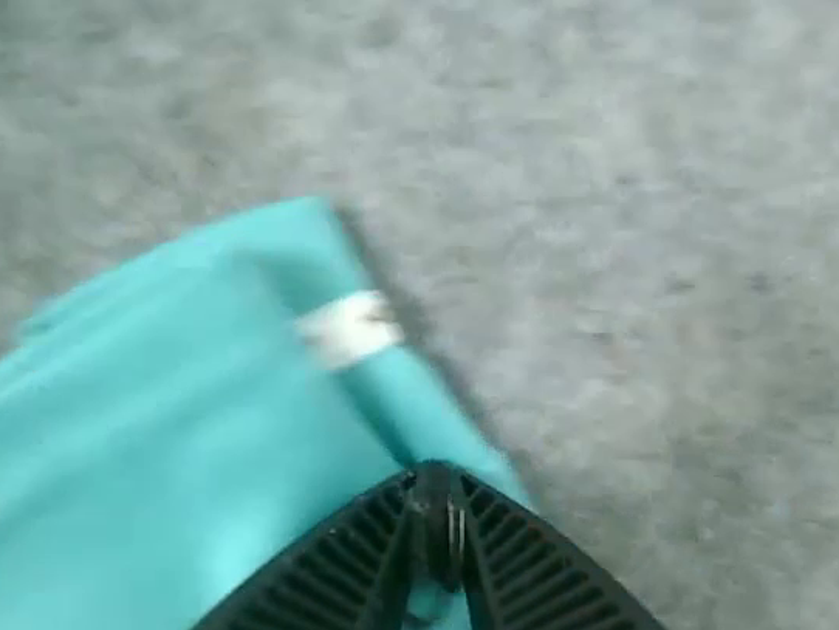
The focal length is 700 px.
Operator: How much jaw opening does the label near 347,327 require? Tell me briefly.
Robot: Somewhere near 0.015 metres.
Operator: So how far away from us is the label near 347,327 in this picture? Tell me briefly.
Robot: I'd say 0.122 metres.
